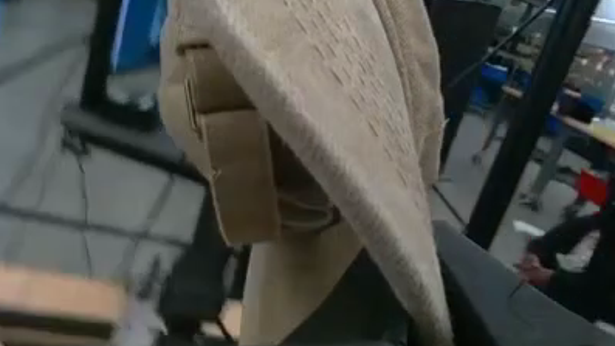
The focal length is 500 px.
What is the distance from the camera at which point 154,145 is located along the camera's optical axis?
3.566 feet

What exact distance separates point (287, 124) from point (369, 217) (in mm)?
18

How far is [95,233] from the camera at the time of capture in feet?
8.527

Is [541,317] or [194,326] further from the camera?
[194,326]

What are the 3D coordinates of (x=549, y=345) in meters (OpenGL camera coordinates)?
(0.027, -0.019, -0.055)

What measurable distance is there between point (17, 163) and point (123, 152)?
227.5 centimetres

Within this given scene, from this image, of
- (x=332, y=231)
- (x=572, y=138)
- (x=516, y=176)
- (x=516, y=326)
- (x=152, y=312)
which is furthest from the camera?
(x=572, y=138)

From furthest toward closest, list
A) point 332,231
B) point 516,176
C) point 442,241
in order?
1. point 516,176
2. point 332,231
3. point 442,241

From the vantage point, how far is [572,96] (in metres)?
4.944

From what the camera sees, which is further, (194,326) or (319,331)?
(194,326)

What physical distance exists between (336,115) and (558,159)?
17.948 ft

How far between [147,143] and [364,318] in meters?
1.080

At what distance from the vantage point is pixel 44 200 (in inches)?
107.56

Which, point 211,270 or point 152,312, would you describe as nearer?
point 211,270

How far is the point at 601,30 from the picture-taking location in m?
4.615

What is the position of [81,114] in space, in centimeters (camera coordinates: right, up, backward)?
(-47.9, 12.8, -112.2)

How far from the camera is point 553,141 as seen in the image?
4916mm

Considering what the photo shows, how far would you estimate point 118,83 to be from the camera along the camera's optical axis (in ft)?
3.637

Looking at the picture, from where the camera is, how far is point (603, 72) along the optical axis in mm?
4751

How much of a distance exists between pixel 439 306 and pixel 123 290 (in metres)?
0.851

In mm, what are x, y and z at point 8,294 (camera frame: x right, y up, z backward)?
(-421, -170, -766)

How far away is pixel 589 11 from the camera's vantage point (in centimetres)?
57.8

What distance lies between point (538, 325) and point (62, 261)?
2550mm
